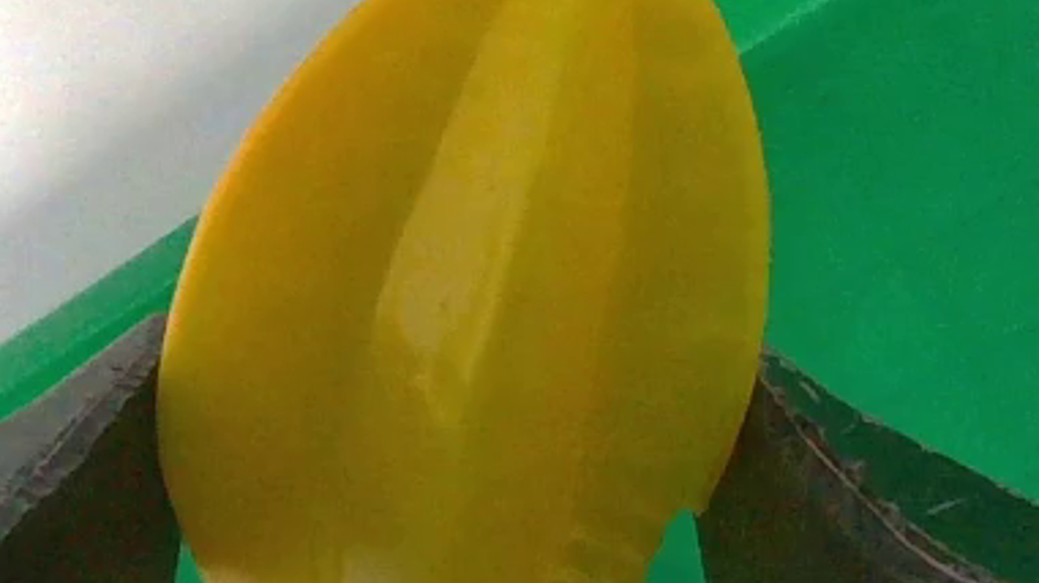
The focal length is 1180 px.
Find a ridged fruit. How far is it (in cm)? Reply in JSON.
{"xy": [467, 301], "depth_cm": 10.4}
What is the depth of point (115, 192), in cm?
34.8
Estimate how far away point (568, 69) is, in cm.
10.5
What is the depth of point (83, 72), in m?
0.36
